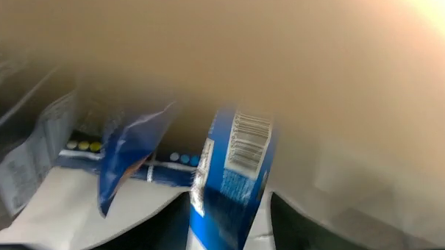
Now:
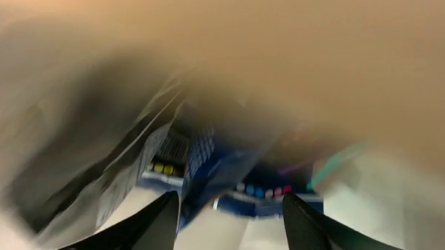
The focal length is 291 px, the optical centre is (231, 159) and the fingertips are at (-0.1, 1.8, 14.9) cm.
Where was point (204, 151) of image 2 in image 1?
[115, 119]
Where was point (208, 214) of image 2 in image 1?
[142, 187]
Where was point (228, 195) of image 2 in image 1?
[162, 166]
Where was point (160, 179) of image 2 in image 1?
[87, 157]
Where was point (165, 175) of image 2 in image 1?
[92, 152]
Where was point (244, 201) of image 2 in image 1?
[179, 170]
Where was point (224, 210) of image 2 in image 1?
[160, 182]
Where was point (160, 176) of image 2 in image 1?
[86, 154]
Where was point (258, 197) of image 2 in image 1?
[193, 165]
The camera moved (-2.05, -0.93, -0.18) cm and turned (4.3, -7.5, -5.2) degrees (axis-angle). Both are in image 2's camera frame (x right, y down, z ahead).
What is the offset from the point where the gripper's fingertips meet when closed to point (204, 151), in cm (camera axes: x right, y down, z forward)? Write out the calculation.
Match in image 1: (115, 119)
Lens distortion: small
Corrected for the turn = (115, 119) rotated by (-4.3, 7.5, 5.2) degrees = (161, 134)
Disparity in x = 161 − 204 = -43 px
Pixels from centre = 161 − 231 = -70 px
Depth = (focal length × move right − pixels from centre × move ahead) / disparity = (291 × (-2.05) − (-70) × (-0.18)) / (-43) = (-596.55 − 12.6) / (-43) = -609.15 / (-43) = 14.2 cm
Right of the camera = (x − centre x) × depth / focal length = (204 − 231) × 14.2 / 291 = -1.3 cm
Down from the camera = (y − centre y) × depth / focal length = (151 − 159) × 14.2 / 291 = -0.4 cm
From the fingertips = (right, down, depth) − fingertips = (-1.3, -0.4, 14.2) − (-0.1, 1.8, 14.9) = (-1.2, -2.2, -0.7) cm
Between the fingers? no
